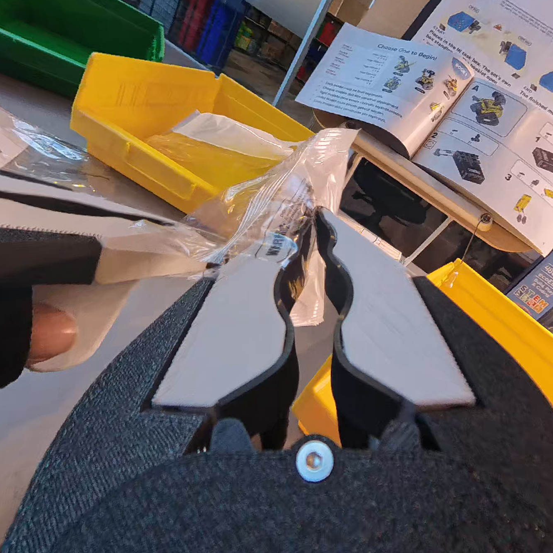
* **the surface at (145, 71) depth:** 395 millimetres
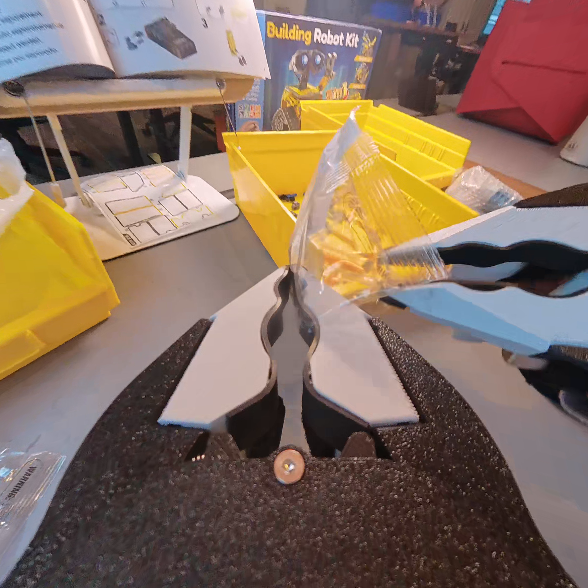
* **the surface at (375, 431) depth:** 62 millimetres
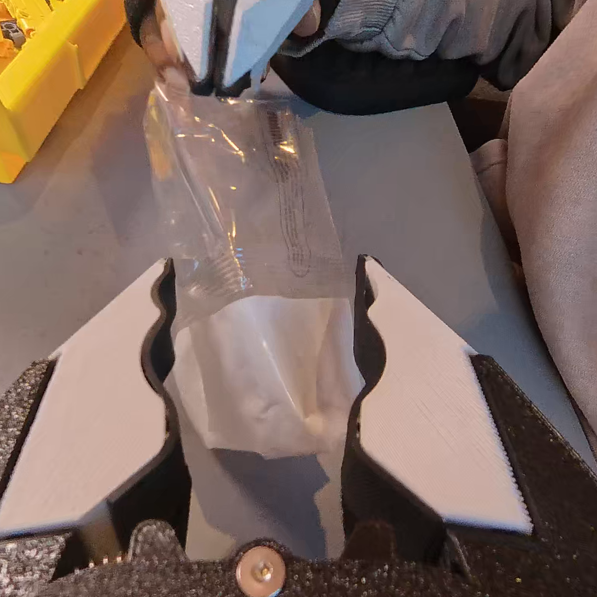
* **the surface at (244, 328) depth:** 118 millimetres
